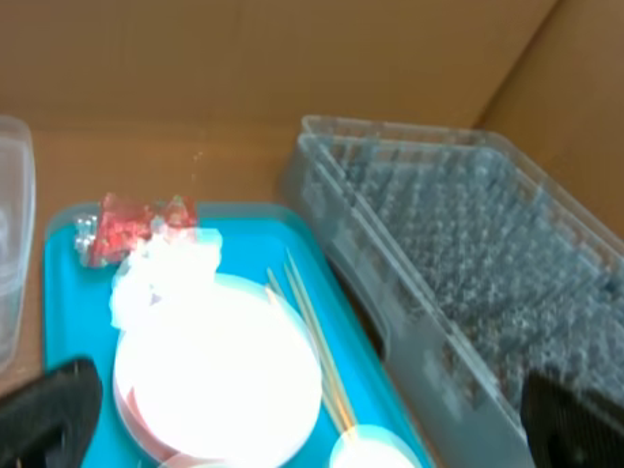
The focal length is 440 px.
Prompt: From the wrist camera, does the plate at (218, 374) show up left or right of the gripper?
Response: Left

Prompt: Determine if the end effector, advanced 0.1 m along its pointing direction, would still be short of the plate at (218, 374).
Response: Yes

